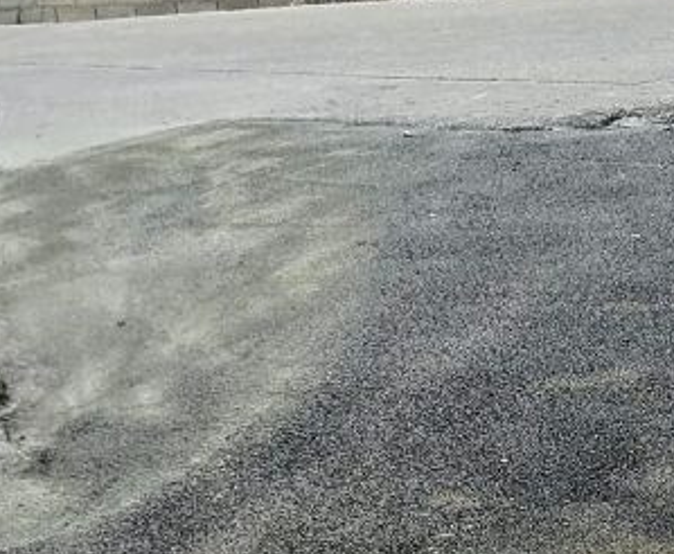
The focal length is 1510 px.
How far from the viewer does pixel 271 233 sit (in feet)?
20.9

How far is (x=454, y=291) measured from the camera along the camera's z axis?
18.1 feet

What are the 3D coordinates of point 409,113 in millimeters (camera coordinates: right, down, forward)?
(385, -874, 8085)

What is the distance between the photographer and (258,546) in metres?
3.85

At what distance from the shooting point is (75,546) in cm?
392

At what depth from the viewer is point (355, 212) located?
6.48 meters

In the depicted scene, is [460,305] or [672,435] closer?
[672,435]

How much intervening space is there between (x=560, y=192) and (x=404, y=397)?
2.06 metres

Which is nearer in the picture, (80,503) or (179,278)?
(80,503)

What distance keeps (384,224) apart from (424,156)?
983 millimetres

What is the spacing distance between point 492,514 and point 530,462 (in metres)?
0.32

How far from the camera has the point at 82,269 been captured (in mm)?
6239

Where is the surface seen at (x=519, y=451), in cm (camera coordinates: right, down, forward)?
(51, 49, 424)

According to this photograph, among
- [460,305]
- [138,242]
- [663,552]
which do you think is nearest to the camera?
[663,552]

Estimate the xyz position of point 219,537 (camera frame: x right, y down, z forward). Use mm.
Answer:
(-302, 670, 3910)

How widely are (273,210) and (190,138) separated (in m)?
1.59

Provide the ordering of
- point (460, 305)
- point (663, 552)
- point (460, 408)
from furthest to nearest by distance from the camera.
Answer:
point (460, 305)
point (460, 408)
point (663, 552)

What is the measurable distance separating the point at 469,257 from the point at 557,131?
5.85ft

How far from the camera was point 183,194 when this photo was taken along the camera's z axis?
7.06 metres

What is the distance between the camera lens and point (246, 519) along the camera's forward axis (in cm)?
400

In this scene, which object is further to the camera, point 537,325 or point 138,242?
point 138,242

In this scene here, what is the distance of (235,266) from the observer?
6.05 meters

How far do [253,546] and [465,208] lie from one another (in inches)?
111
